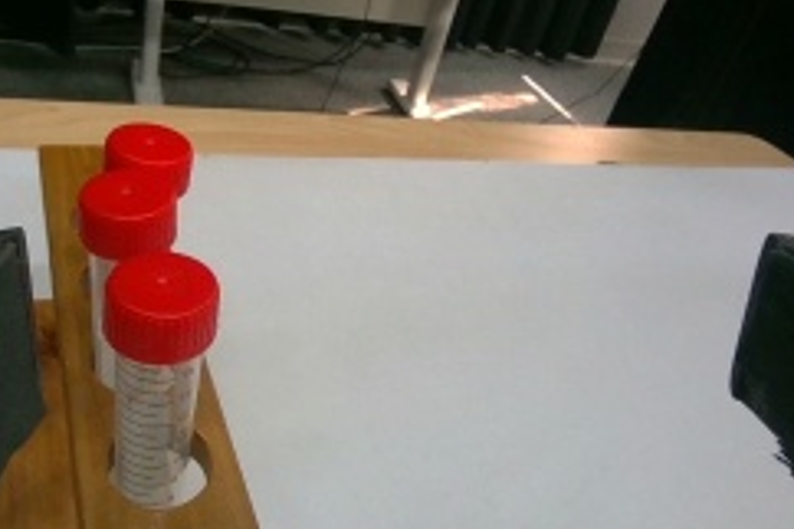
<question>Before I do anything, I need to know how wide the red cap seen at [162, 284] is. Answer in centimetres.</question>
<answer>2</answer>
